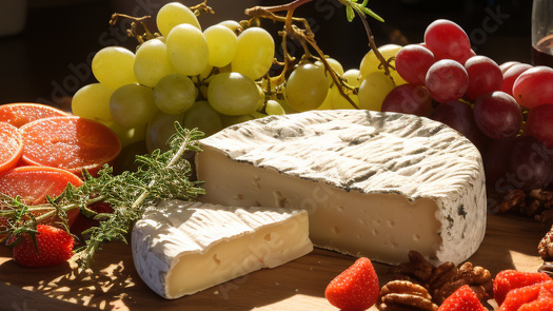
Question: Work out how long the bunch of green grapes at column 214, row 81 is. (in inches) Round it. Just the number.
Answer: 7

Question: What depth does the camera see the cut wedge of brie at column 213, row 245 at? (in inches) Round it. Just the number.
Answer: 26

Question: Estimate how far the cut wedge of brie at column 213, row 245 lies from the rosemary sprig at column 102, row 189 in the physical scene. (in inches) Round it. Just the number.
Answer: 3

Question: What distance separates the bunch of red grapes at column 500, row 110 from the camera? (in inches) Round it. Just the number.
Answer: 30

